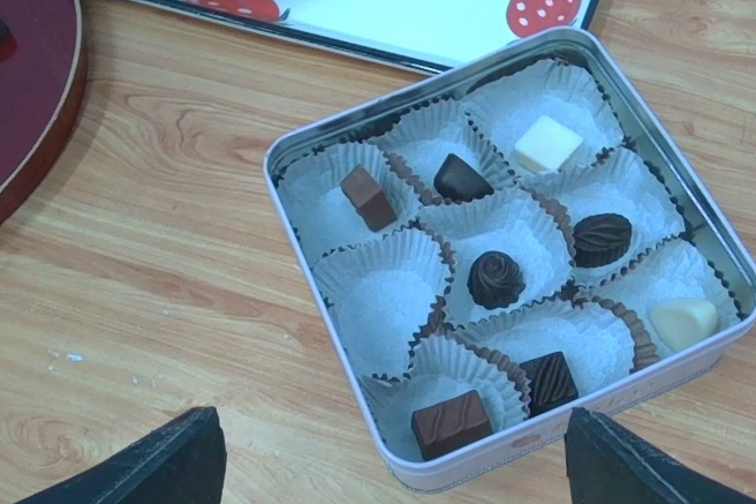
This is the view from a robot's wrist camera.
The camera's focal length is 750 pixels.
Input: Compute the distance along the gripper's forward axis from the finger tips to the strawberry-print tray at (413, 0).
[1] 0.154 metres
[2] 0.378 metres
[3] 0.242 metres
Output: [2] 0.378 metres
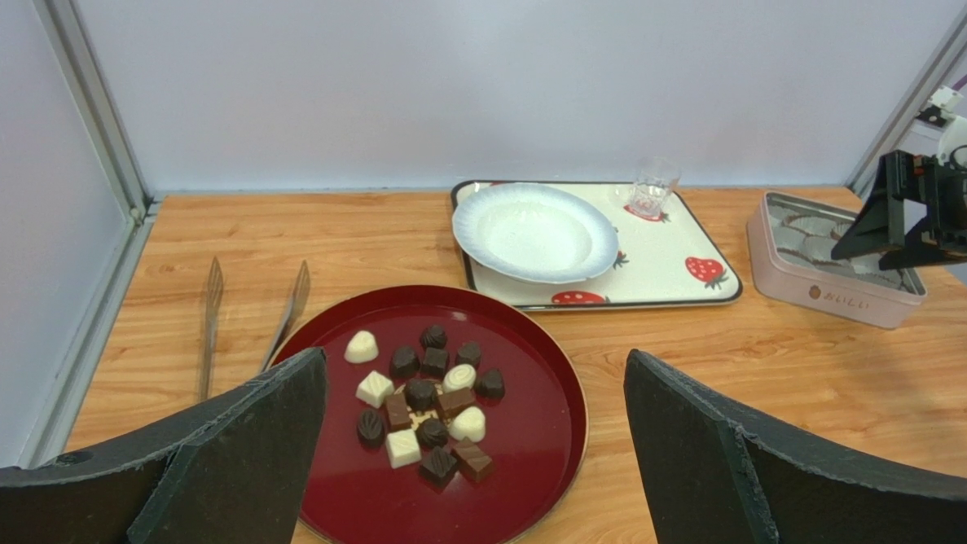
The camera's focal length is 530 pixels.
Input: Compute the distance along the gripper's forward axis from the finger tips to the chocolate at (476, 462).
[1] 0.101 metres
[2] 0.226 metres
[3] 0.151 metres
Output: [1] 0.101 metres
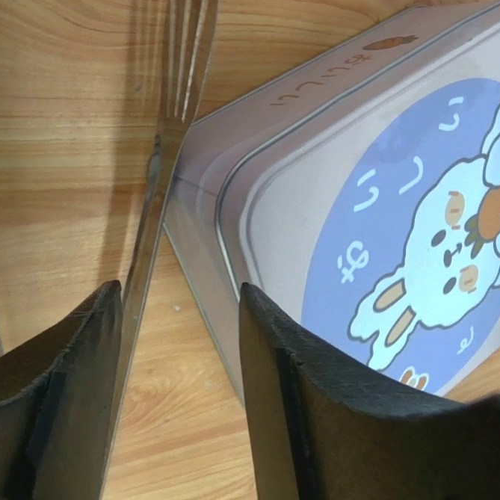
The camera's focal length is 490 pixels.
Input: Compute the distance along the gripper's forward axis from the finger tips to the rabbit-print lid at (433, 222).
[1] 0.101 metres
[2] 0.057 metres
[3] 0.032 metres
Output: [2] 0.057 metres
